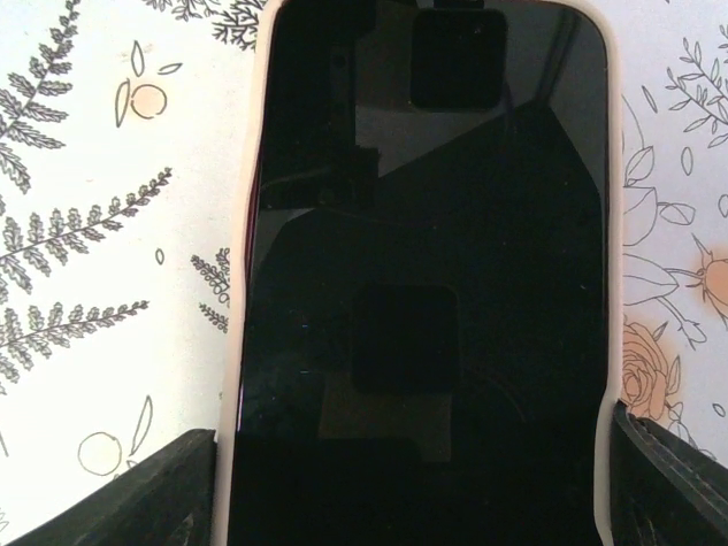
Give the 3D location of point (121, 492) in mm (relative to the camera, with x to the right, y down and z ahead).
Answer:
(-33, 30, 70)

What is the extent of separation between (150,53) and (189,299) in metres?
0.05

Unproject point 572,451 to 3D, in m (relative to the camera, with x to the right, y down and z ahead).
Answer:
(0.040, 0.034, 0.091)

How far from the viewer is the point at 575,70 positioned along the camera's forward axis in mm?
101

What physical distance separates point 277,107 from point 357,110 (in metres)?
0.02

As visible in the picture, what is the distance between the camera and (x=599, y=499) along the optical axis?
0.296ft

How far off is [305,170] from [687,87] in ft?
0.34

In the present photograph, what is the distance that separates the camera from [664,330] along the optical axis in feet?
0.38

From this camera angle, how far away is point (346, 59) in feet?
0.33

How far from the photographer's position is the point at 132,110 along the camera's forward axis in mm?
109

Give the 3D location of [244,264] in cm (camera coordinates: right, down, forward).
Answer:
(-2.2, -0.1, 9.6)

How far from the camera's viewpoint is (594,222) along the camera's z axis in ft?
0.32

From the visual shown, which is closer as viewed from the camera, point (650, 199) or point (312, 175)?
point (312, 175)

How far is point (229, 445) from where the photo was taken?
92mm

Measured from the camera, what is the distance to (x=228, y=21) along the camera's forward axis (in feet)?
0.37

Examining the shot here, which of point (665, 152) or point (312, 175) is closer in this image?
point (312, 175)

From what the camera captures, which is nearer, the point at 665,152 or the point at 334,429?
the point at 334,429

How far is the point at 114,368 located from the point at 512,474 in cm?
8.1

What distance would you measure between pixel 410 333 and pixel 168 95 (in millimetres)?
73

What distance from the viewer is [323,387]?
0.304 feet

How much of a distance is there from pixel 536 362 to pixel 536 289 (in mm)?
14
